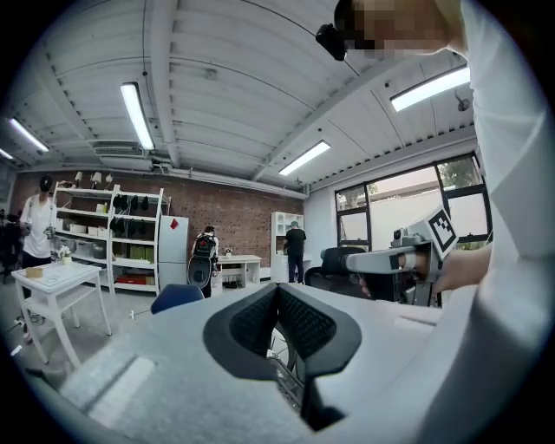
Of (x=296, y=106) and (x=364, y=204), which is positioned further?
(x=364, y=204)

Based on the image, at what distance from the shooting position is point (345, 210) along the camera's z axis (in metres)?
3.439

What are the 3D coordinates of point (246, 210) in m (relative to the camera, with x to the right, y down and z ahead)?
(-0.848, -0.228, 3.572)

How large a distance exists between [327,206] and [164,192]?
172.84 inches

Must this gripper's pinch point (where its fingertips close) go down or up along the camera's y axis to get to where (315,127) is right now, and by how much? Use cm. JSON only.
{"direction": "up", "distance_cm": 139.4}

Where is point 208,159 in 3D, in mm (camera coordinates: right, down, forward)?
(-1645, -1406, 2773)

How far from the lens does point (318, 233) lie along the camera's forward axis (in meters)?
3.893

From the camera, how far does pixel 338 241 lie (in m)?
3.520

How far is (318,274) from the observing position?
0.808 m

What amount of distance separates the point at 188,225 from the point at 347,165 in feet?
12.837

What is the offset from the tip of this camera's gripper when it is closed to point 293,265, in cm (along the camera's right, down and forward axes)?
(40.2, 113.5, 303.3)

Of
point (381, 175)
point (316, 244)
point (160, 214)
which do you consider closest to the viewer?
point (160, 214)

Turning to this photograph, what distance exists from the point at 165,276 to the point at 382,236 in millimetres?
4703

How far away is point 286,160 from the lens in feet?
9.583

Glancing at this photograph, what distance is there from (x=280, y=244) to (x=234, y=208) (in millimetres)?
1657

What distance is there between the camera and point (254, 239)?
11.741 feet

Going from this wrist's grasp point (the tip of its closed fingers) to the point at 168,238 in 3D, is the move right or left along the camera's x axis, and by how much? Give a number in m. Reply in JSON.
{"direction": "left", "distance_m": 2.027}

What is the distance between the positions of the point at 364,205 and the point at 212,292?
4.115 meters

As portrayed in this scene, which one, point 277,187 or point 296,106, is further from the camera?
point 277,187

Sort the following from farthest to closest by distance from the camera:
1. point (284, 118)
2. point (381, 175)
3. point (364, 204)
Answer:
point (364, 204) → point (381, 175) → point (284, 118)

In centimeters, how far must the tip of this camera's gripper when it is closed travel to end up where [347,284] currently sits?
82.5

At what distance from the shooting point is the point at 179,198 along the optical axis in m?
2.708

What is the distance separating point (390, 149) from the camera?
206.6 centimetres

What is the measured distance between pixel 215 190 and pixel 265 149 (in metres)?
1.689

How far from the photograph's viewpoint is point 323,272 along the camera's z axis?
2.645 ft

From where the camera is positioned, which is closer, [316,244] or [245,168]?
[245,168]

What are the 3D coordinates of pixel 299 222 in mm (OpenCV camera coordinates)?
(720, 128, 4140)
